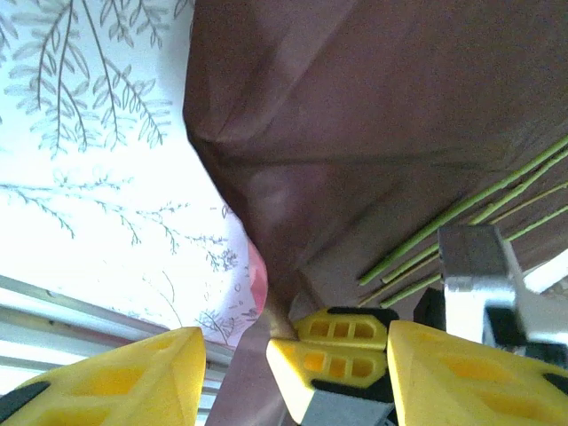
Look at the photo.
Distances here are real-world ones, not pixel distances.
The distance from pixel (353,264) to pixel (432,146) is ten centimetres.
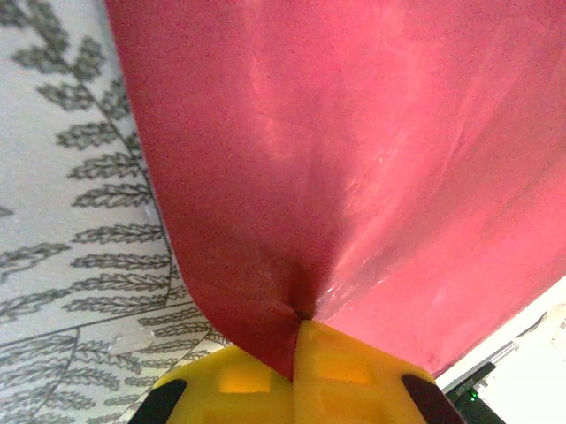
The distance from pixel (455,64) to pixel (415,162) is two centimetres.
